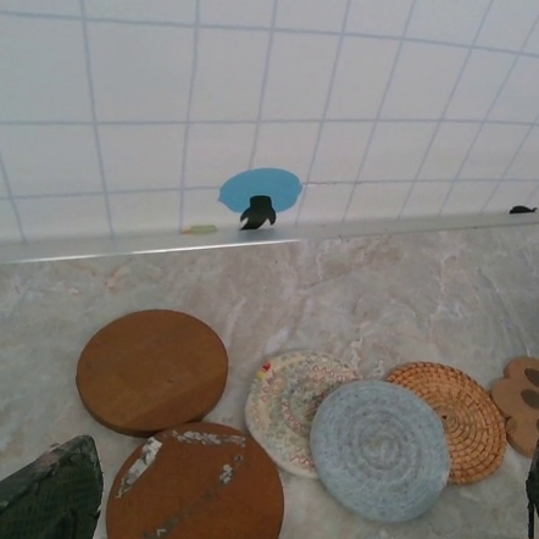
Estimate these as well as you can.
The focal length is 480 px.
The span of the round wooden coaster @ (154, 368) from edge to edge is 108 mm.
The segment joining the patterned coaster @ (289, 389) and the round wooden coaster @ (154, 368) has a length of 104 mm.
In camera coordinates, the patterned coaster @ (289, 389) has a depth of 373 mm.
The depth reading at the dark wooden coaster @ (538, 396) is 418 mm.
